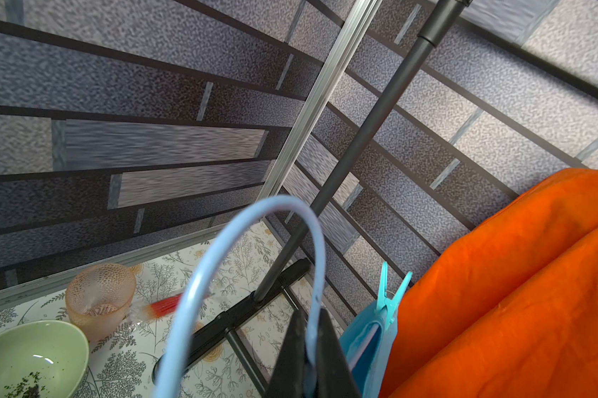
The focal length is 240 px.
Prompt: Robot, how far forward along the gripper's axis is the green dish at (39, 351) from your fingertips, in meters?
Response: roughly 0.127m

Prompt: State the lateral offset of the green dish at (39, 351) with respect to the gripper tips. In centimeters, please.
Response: left 35.5cm

